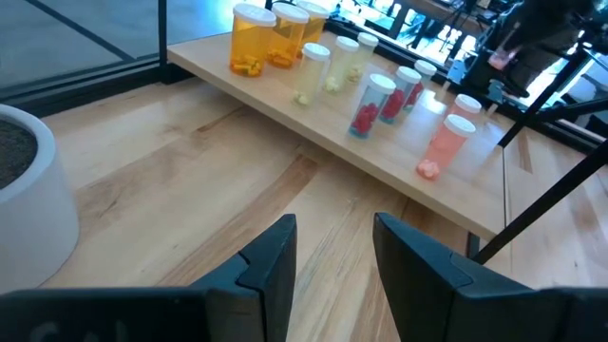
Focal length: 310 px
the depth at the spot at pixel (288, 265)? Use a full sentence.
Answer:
The spot at pixel (288, 265) has a depth from the camera of 84 mm.
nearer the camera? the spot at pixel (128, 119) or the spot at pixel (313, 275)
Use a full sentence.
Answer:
Looking at the spot at pixel (128, 119) and the spot at pixel (313, 275), the camera sits closer to the spot at pixel (313, 275).
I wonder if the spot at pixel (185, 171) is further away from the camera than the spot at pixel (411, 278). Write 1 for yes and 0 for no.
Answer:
1
